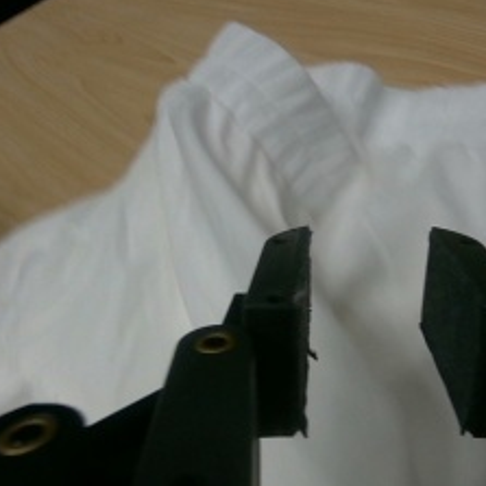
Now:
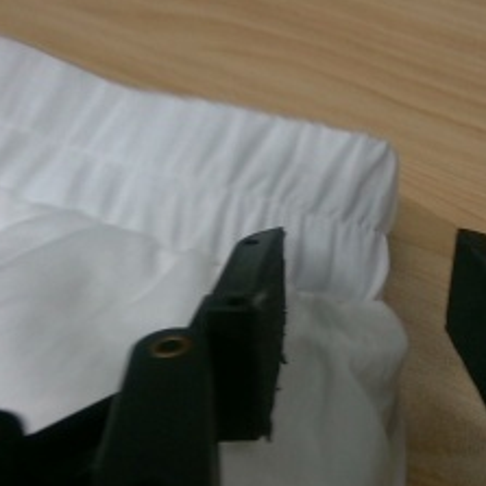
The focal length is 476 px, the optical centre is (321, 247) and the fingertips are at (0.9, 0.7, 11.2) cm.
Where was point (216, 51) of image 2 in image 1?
[413, 82]
